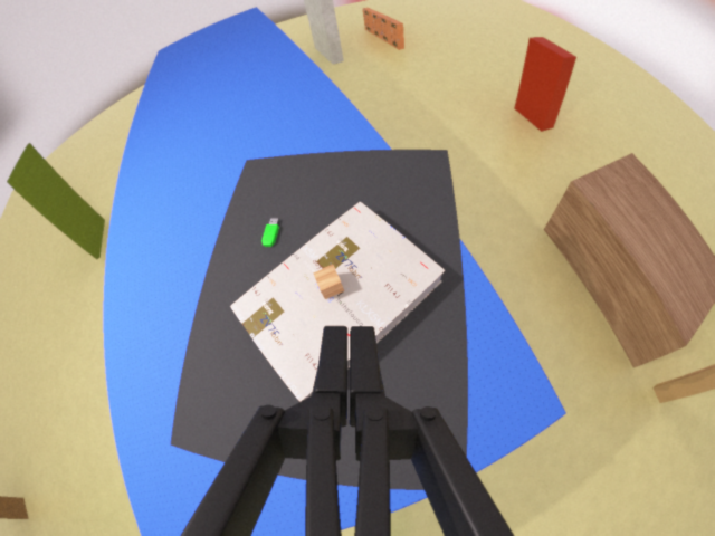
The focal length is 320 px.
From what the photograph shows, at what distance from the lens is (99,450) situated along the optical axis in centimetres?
107.8

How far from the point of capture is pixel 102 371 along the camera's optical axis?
129.4 centimetres

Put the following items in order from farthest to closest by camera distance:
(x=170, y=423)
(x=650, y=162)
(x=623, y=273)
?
(x=650, y=162), (x=623, y=273), (x=170, y=423)

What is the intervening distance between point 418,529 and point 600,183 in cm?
155.3

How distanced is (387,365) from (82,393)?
1963 mm

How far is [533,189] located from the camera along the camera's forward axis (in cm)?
149.6

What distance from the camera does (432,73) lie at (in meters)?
2.15

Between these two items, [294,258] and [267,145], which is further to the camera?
[267,145]

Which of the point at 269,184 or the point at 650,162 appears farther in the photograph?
the point at 650,162

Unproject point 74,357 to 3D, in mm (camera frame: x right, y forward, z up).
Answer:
(-1754, 1350, -557)

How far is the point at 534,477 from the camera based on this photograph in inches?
34.86

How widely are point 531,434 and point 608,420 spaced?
3.850 ft

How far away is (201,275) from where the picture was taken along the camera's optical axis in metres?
0.41

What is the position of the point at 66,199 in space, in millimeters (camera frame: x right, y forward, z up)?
(-1921, 1430, 454)

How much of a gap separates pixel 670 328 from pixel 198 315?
56.20 inches

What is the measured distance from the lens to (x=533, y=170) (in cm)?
155.9

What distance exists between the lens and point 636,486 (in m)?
0.74
